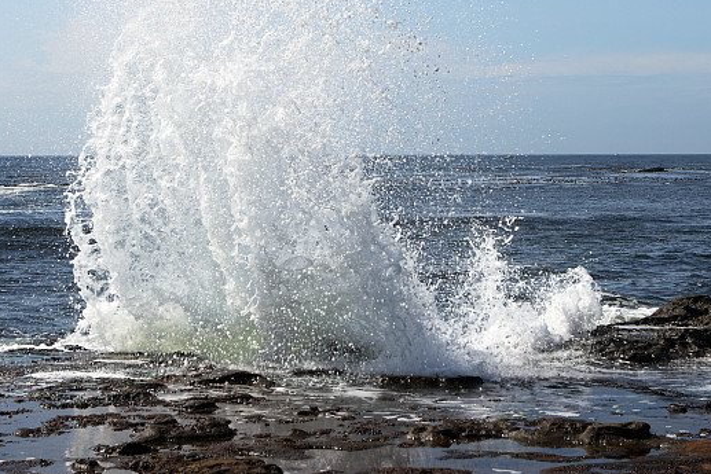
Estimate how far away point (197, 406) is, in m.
9.066
